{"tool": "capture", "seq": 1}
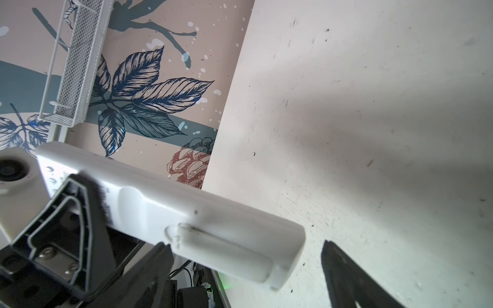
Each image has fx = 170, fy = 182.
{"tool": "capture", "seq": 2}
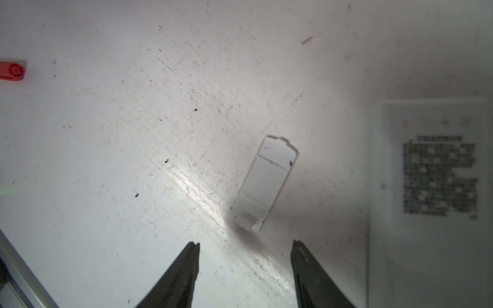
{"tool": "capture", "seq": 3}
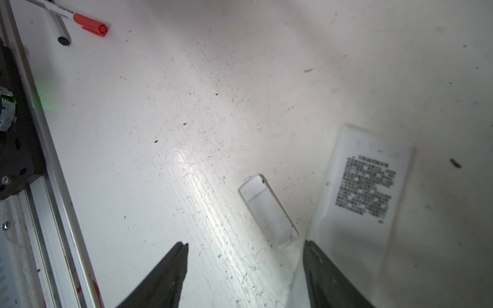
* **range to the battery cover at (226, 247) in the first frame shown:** 4.0 inches
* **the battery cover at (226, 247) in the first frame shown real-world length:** 2.7 inches
